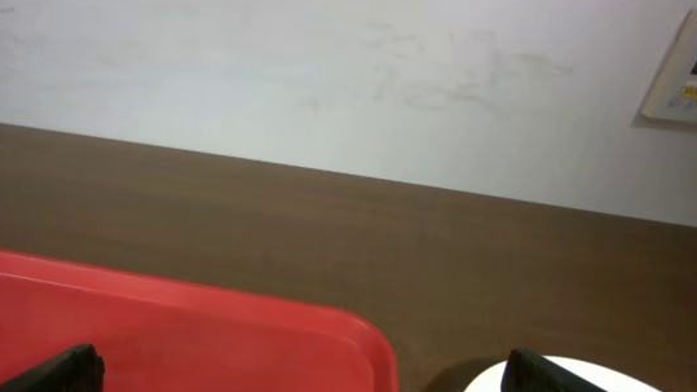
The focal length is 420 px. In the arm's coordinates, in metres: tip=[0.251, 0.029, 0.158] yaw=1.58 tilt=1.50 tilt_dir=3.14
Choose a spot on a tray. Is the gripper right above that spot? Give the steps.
Tray: at (149, 318)
Going straight down, the gripper lands: below the image
Error right in the image ≈ -0.105 m
Error up in the image ≈ 0.183 m
Image right, in the arm's axes = (cos(yaw), sin(yaw)) = (cos(1.58), sin(1.58)) = (-0.009, 1.000)
Image up, in the arm's axes = (-sin(yaw), cos(yaw)) = (-1.000, -0.009)
Move = error right × image right + error up × image up = -0.105 × (-0.009, 1.000) + 0.183 × (-1.000, -0.009) = (-0.182, -0.107) m
New position = tip + move = (0.251, 0.029) + (-0.182, -0.107) = (0.069, -0.078) m
Distance to move = √((-0.182)² + (-0.107)²) = 0.211 m
Lined up (within 0.02 m)? 0.211 ≥ 0.02, so no
